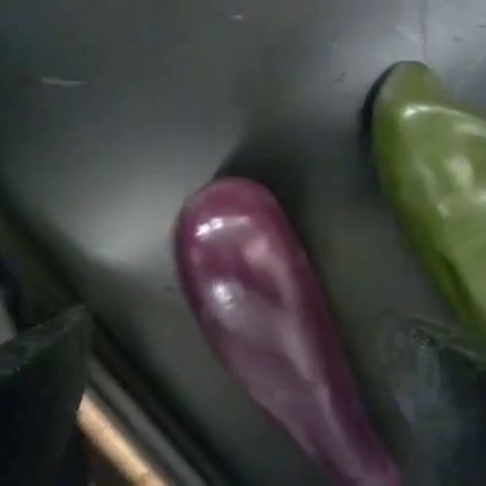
**If a person looks straight into the lens, is the green cucumber on their right side relative to the purple eggplant?**
no

**Would a small pan to the right move the green cucumber closer to the edge of the picture?**
no

